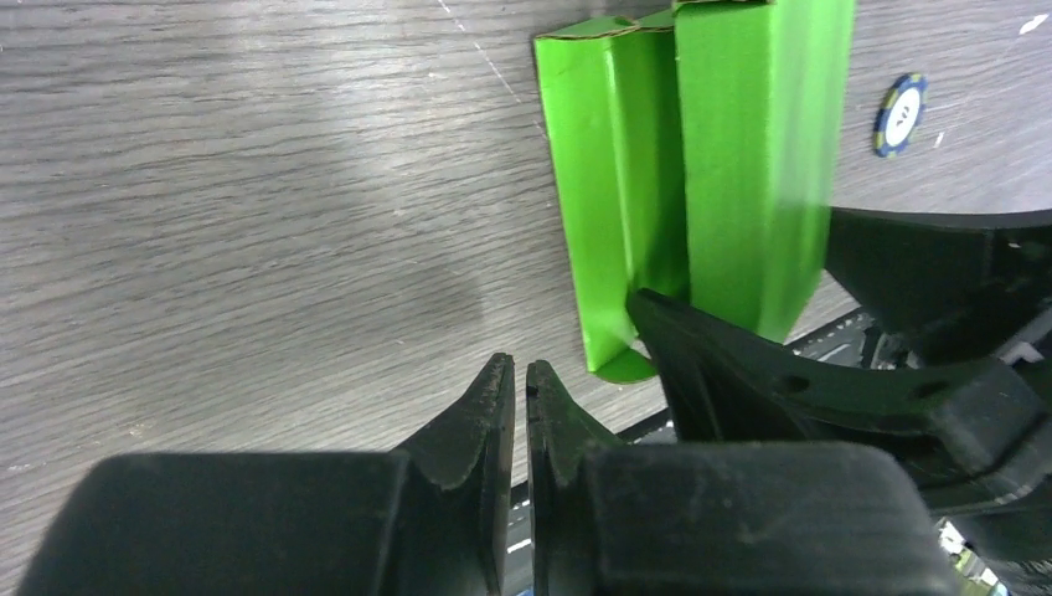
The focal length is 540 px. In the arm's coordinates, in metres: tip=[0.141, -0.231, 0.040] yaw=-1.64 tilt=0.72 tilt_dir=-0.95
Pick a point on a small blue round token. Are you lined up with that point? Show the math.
Small blue round token: at (900, 114)
Where the gripper would land, going straight down: (467, 326)
Error right in the picture ~ 0.235 m
Error up in the picture ~ 0.051 m
Picture right, in the arm's axes = (cos(yaw), sin(yaw)) = (cos(-1.64), sin(-1.64)) = (-0.069, -0.998)
Picture up, in the arm's axes = (-sin(yaw), cos(yaw)) = (0.998, -0.069)
Move = error right * picture right + error up * picture up = 0.235 * (-0.069, -0.998) + 0.051 * (0.998, -0.069) = (0.035, -0.238) m
New position = tip + move = (0.141, -0.231) + (0.035, -0.238) = (0.176, -0.469) m
Length of the move = sqrt(0.035**2 + (-0.238)**2) = 0.241 m
Lined up (within 0.02 m)? 0.241 >= 0.02, so no
